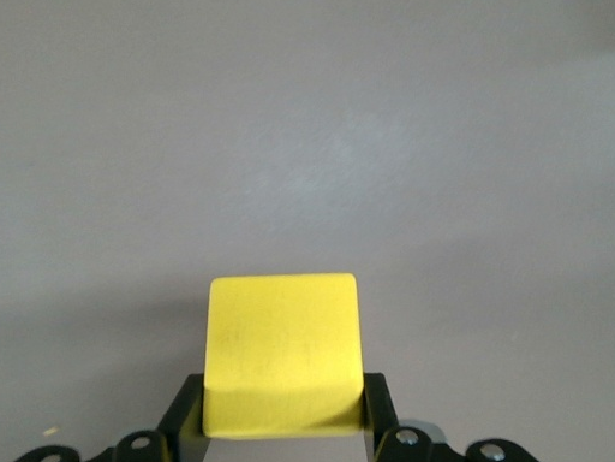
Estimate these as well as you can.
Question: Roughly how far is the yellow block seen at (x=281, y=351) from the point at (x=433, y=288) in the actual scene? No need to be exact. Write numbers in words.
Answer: One hundred ninety-two millimetres

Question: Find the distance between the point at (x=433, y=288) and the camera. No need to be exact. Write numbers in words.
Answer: Three hundred twelve millimetres

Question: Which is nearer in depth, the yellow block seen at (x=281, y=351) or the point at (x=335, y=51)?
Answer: The yellow block seen at (x=281, y=351)

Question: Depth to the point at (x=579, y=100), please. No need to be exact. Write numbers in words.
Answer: Three hundred eighteen millimetres

